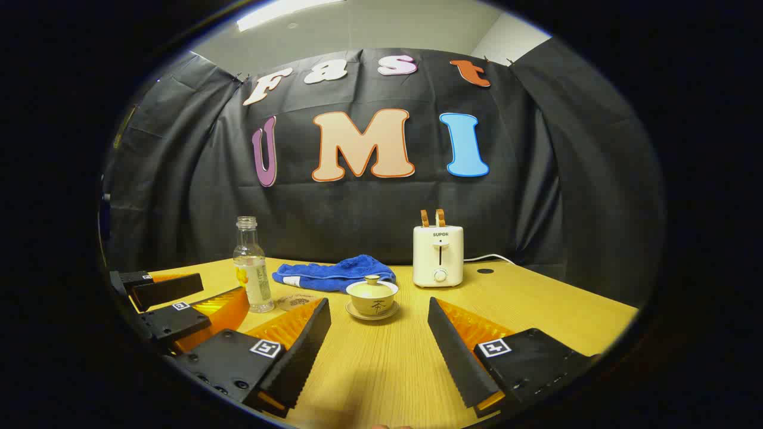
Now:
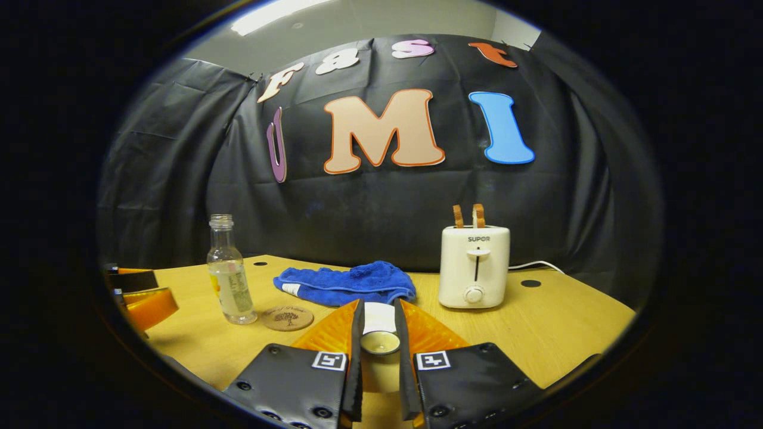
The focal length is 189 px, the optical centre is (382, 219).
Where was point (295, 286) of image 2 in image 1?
[296, 278]
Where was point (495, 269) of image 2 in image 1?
[453, 256]
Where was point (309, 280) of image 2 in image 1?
[308, 272]
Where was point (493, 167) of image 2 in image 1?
[453, 178]
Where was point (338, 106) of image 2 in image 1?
[326, 120]
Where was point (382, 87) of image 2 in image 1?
[366, 103]
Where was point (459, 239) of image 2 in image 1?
[426, 234]
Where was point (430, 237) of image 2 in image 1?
[400, 236]
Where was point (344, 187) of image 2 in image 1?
[329, 193]
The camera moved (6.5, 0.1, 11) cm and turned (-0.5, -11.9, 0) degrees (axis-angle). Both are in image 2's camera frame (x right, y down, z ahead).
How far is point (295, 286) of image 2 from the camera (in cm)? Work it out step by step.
In image 1: (296, 278)
Lens distortion: too large to triangulate
Depth ≈ 37.8 cm
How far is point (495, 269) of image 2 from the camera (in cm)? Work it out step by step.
In image 1: (453, 256)
Lens distortion: too large to triangulate
Depth ≈ 26.6 cm
